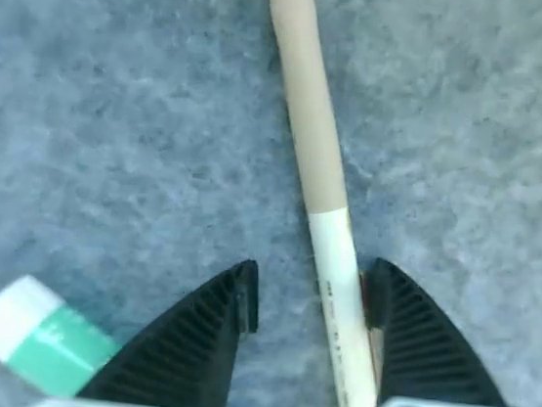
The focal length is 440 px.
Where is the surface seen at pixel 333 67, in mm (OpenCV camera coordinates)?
(16, -36, 114)

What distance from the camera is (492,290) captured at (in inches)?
4.61

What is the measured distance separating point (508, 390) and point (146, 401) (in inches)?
3.82

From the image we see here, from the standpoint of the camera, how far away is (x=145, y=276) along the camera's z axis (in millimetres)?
123

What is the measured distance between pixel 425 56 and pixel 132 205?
87 mm

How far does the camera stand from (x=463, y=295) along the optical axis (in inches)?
4.68

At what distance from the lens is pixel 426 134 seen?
115mm

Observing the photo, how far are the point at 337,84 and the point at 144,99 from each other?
0.05 meters

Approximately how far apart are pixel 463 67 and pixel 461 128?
0.02m

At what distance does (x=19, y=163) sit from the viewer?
0.12 m

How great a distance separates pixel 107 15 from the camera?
0.12 meters

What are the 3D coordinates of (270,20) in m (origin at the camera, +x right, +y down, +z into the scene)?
(0.000, -0.047, 0.113)

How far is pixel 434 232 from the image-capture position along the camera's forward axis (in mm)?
118

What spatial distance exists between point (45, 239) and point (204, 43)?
6.8 centimetres

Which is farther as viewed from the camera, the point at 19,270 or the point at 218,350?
the point at 19,270

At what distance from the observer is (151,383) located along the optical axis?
0.09m

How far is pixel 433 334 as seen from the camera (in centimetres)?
9.4

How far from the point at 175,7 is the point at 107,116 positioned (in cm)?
3.4

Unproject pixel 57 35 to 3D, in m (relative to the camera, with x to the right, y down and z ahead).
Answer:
(-0.056, -0.044, 0.117)
